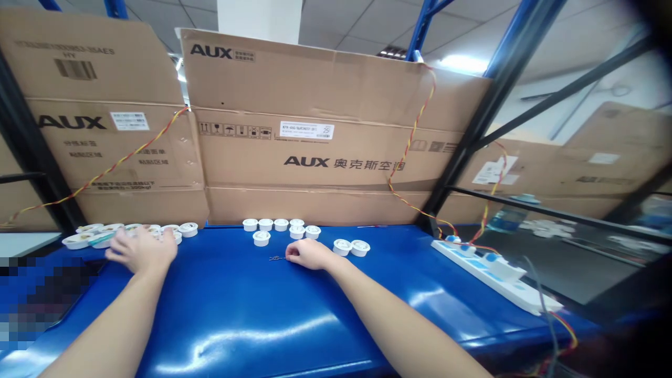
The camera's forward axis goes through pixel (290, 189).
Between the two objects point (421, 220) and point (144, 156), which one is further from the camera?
point (421, 220)

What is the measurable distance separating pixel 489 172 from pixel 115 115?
3.794ft

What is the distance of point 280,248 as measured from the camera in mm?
468

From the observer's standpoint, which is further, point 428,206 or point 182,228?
point 428,206

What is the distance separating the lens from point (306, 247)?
0.384m

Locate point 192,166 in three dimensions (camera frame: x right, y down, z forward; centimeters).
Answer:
(-26.8, -8.5, 45.7)

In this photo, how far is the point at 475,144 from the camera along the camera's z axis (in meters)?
0.510

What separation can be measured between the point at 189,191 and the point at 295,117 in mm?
401

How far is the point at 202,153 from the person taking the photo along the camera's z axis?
0.454 m

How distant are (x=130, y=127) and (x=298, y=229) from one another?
550 millimetres

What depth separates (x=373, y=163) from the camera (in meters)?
0.507

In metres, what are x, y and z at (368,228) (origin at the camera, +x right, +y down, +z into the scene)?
(0.308, 0.204, 0.657)

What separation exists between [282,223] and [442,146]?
602mm

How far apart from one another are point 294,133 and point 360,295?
479mm

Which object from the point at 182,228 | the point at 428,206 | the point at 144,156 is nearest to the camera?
the point at 144,156

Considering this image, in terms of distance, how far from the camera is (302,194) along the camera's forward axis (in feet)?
1.782

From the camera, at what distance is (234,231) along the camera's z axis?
0.552m

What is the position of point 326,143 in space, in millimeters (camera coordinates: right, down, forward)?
(103, -171, 465)

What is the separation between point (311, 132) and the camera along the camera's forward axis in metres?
0.446

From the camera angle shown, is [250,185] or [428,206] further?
[428,206]

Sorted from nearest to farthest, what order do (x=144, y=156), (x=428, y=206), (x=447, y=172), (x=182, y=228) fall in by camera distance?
(x=144, y=156) → (x=182, y=228) → (x=447, y=172) → (x=428, y=206)

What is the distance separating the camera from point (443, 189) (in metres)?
0.579

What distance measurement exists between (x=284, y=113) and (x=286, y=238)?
46.8cm
